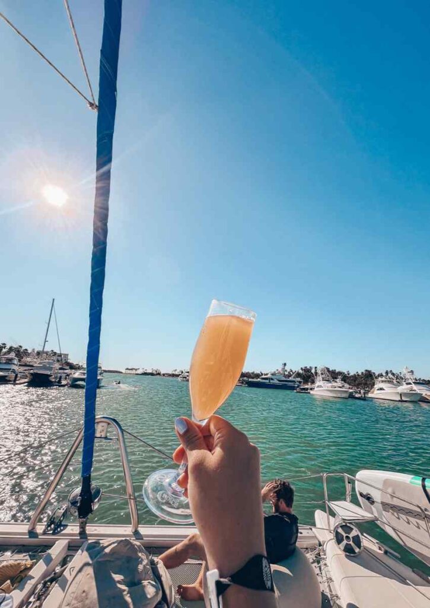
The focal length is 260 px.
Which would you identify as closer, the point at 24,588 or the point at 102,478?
the point at 24,588

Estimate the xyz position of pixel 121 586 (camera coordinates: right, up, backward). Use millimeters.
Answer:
(-407, -1237, -1122)

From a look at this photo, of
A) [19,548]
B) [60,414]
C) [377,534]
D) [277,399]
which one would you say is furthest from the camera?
[277,399]

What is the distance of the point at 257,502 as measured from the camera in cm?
77

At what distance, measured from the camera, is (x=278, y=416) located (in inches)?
998

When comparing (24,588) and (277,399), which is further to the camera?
(277,399)

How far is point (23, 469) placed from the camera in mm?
9883

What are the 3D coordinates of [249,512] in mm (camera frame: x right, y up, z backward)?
(102, -614, -757)

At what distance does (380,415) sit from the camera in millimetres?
32281

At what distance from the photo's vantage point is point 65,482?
8.67 meters

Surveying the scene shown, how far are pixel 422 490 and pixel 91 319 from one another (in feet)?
17.8

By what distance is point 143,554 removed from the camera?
1.35 meters

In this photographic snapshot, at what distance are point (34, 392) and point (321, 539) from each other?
36987mm

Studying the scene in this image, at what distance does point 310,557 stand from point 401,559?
4364mm

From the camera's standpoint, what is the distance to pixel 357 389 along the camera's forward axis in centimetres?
7512

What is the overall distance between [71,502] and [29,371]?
45.0m

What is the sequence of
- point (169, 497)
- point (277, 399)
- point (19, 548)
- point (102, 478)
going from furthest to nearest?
point (277, 399)
point (102, 478)
point (19, 548)
point (169, 497)

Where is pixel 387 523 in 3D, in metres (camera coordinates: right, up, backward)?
(2.48, -3.17, -3.69)

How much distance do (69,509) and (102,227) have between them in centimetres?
270

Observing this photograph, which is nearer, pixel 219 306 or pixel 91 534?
pixel 219 306

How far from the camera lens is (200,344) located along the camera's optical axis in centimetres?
142

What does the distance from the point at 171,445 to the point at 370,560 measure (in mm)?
11183

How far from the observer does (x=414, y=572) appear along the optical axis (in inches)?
123
